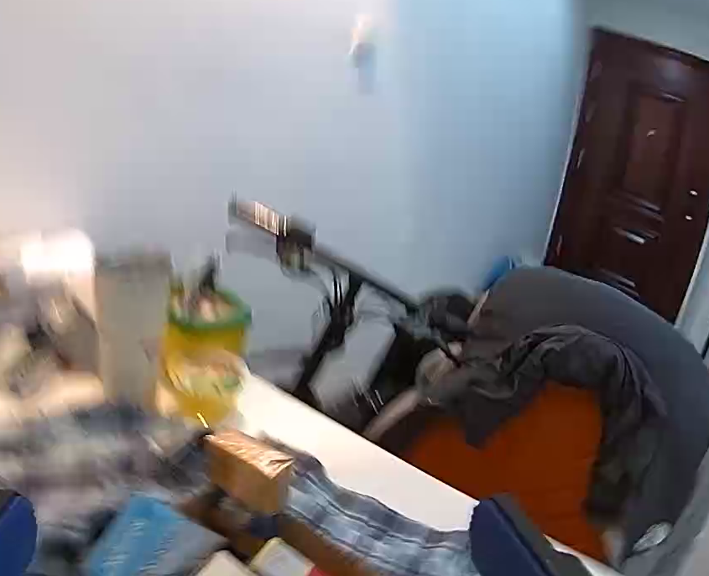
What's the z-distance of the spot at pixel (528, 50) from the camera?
About 235.7 centimeters.
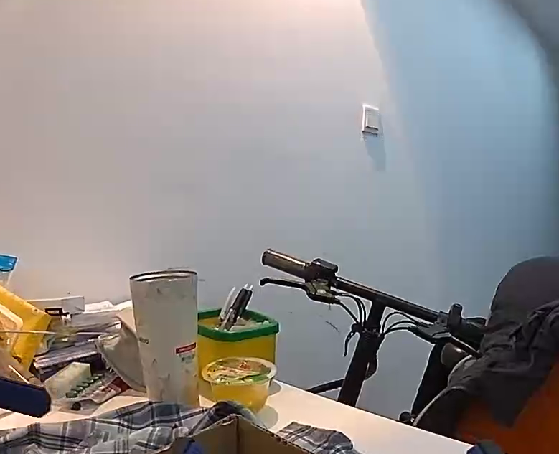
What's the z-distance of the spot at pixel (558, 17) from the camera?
About 246.2 centimeters.
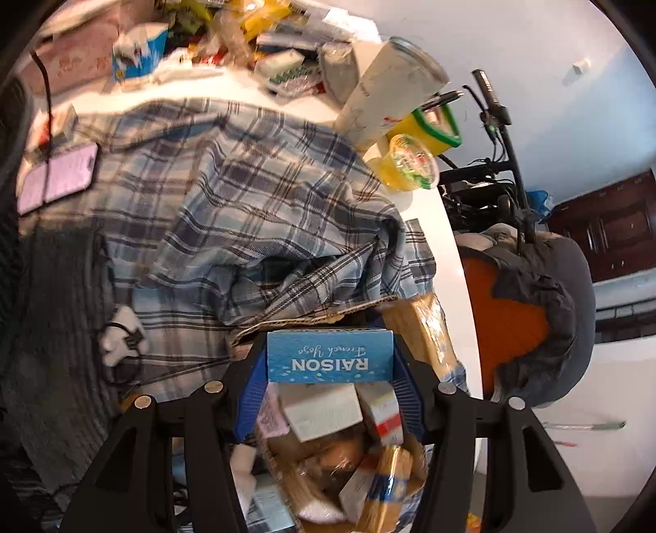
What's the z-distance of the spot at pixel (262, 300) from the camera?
About 22.0 centimeters.
